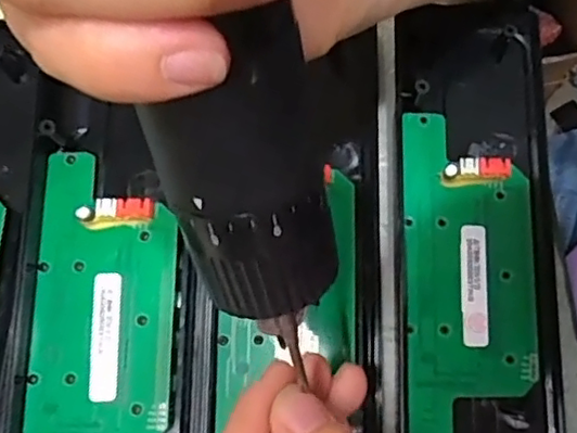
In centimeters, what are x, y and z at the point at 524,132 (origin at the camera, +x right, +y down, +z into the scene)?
(10.6, -3.7, 27.8)

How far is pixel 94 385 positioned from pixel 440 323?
0.14 meters

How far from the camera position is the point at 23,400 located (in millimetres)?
269

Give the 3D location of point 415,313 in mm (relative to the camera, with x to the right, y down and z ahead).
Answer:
(52, 39, 257)

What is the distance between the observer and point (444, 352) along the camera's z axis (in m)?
0.25

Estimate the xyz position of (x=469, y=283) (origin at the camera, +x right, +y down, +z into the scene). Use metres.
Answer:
(0.075, 0.028, 0.258)

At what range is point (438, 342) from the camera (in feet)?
0.83

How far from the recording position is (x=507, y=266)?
258 mm

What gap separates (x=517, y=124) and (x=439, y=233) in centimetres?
6.5

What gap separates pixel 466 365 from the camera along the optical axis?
0.25 metres

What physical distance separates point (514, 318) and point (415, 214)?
58 mm

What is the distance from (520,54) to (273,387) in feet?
0.62

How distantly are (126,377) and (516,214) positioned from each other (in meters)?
0.17

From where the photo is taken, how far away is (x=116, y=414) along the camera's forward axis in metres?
0.26

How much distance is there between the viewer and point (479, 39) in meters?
0.29

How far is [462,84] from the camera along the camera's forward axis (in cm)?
28.5

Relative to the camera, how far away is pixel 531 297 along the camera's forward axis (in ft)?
0.84

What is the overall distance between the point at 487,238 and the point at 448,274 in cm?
2.2
